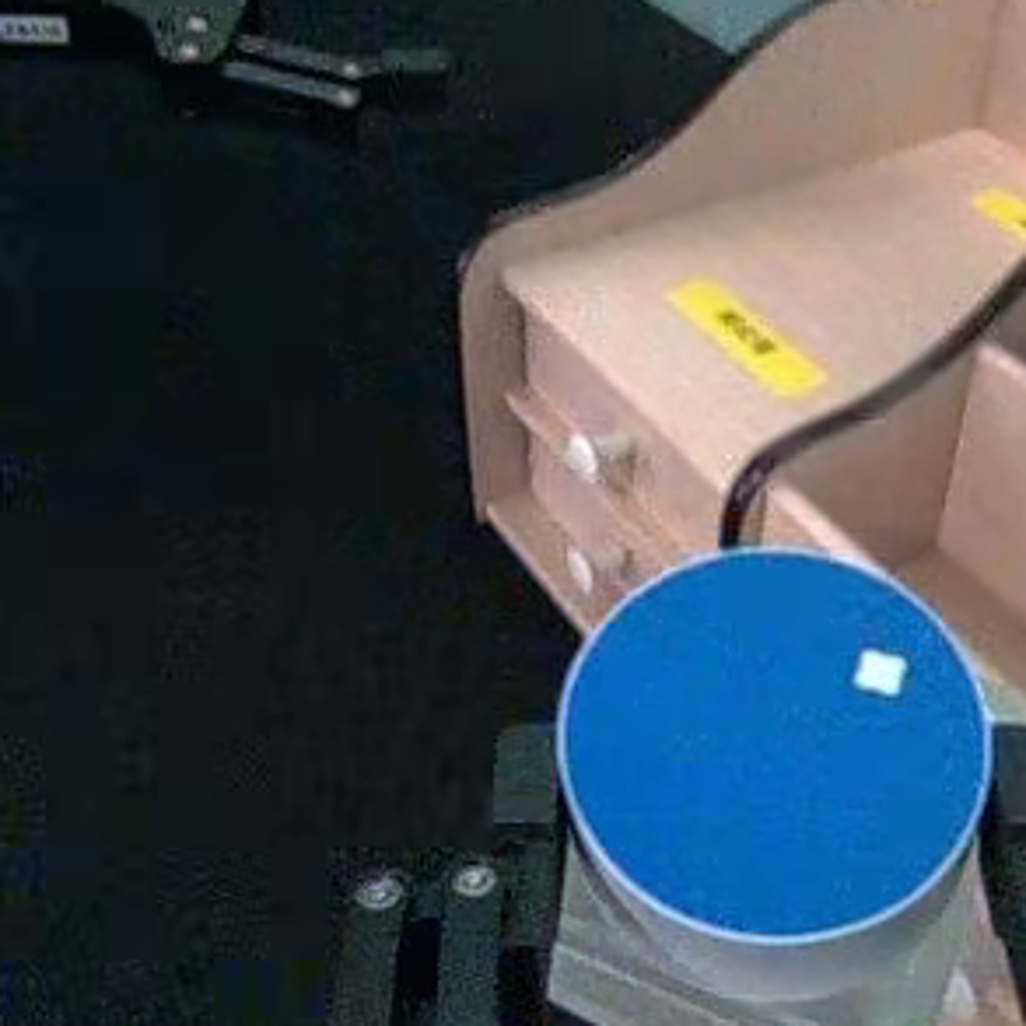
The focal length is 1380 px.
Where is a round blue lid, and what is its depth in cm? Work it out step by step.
Pixel: (775, 726)
Opposite edges: (558, 744), (989, 744)
Apparent span = 989 - 558 = 431 px
Real span ~ 4.6 cm
Distance from the camera = focal length * real span / apparent span = 1380 * 4.6 / 431 = 14.7 cm
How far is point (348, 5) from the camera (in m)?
0.70
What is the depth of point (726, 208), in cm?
38.6
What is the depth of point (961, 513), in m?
0.32
